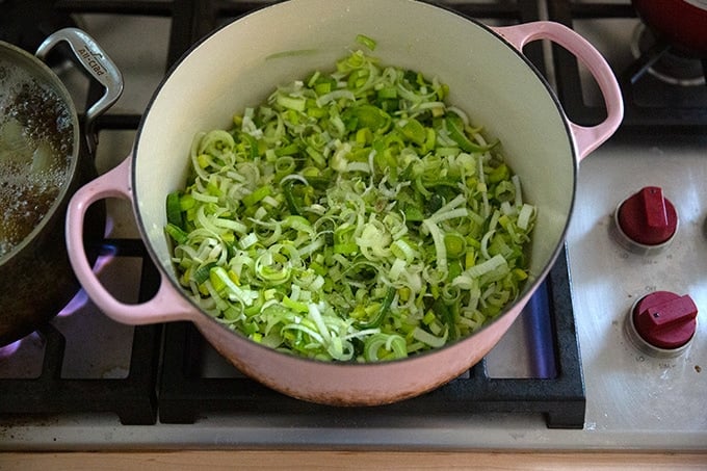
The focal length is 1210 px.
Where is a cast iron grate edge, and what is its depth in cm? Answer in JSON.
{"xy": [442, 399], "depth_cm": 81.4}
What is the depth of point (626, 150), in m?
0.934
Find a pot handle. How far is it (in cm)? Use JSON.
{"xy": [86, 275], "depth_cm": 72.5}
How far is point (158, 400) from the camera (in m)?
0.821
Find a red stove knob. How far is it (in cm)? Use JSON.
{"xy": [662, 323], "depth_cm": 82.9}
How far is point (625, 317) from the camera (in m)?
0.863
